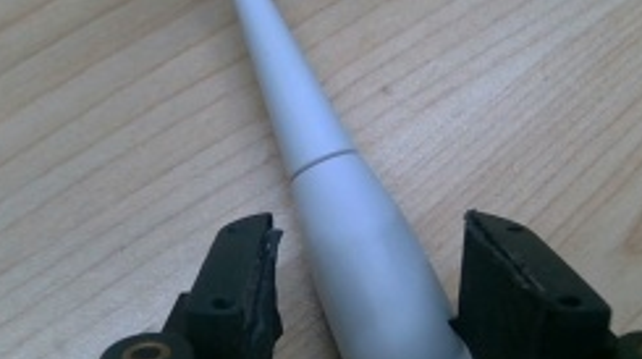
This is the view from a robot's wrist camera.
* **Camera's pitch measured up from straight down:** 18 deg
